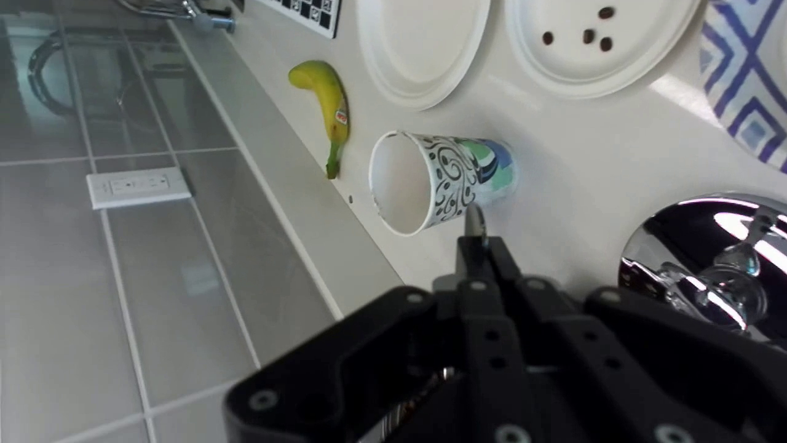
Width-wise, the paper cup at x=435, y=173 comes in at 71mm.
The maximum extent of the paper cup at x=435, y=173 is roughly 123mm.
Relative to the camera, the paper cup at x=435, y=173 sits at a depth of 337mm.
